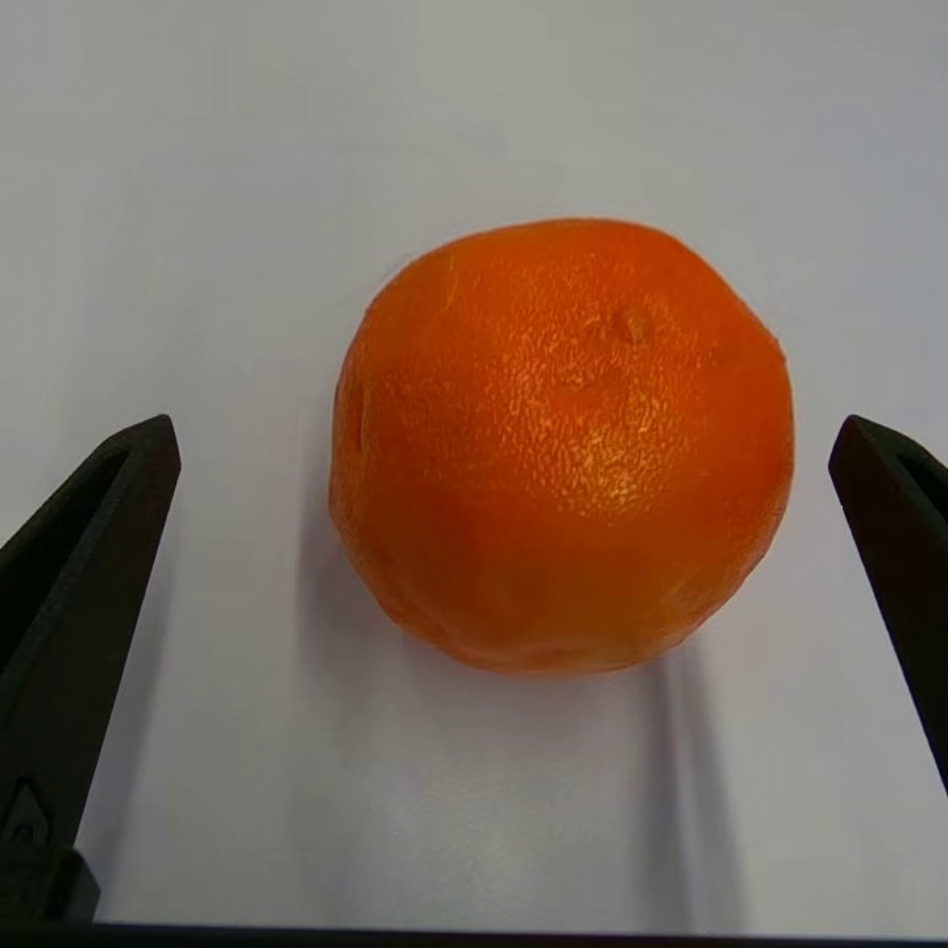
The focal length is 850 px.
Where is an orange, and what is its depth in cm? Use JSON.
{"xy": [564, 425], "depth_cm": 11.5}
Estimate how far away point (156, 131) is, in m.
0.235
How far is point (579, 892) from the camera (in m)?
0.150
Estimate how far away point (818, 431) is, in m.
0.205
